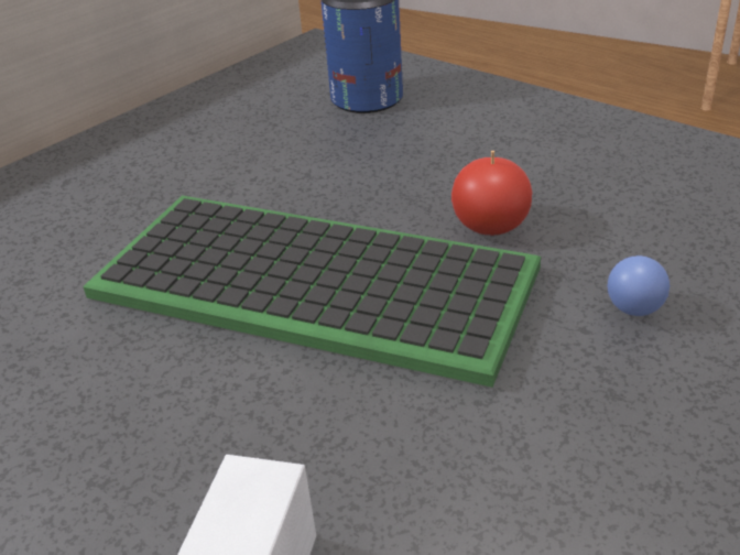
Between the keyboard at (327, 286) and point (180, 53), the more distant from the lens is point (180, 53).
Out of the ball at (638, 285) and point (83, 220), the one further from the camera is point (83, 220).
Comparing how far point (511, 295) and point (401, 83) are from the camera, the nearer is point (511, 295).
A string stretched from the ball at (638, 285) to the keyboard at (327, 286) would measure 207 mm.
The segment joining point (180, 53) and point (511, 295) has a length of 552 mm.
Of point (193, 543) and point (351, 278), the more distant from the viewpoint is point (351, 278).
